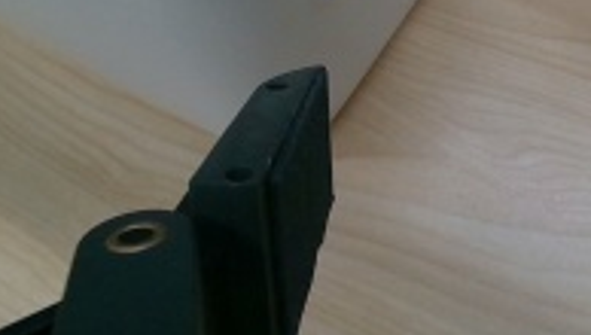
What distance is there between the surface at <546, 102> and the surface at <47, 184>, in millimeters? No need to be exact. 235 millimetres
What's the distance to the surface at <348, 281> from the camera position, in millimeters? No need to be exact. It's 284 millimetres away.
depth of the surface at <47, 184>
Measure in millimeters. No need to be exact. That's 336 millimetres.
Could you estimate how far the surface at <53, 53> is from the camera, in millimeters? No need to be exact. I'd say 369 millimetres.
Work out how far the surface at <56, 7> is from the camera's viewpoint. Measure in millimeters. No need to be exact. Approximately 265 millimetres.
How far apart are the surface at <53, 53> and the surface at <169, 156> in real space, point to point, in millimeters? No need to be exact. Around 94 millimetres, point to point.
Need depth of the surface at <546, 102> from the camera. Measure in millimeters. No need to be exact. Depth: 296 millimetres.
From where this photo was taken, how far away is the surface at <373, 217>, in millimeters? No need to be exact. Roughly 292 millimetres.
